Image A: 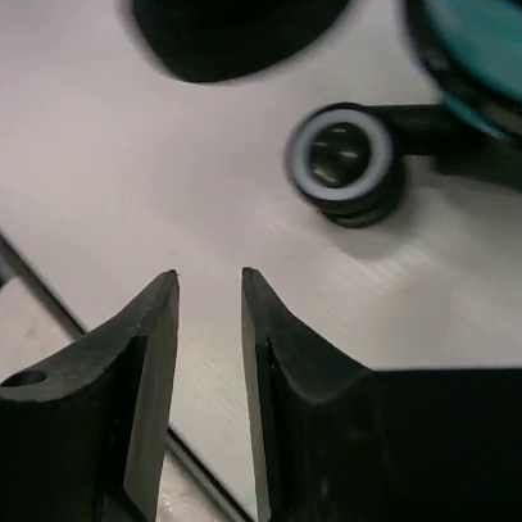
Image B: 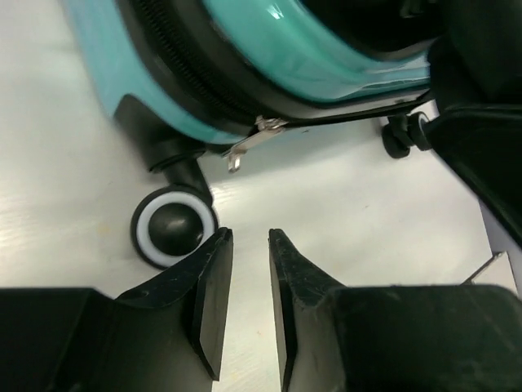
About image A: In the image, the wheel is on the right.
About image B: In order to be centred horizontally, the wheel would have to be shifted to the right.
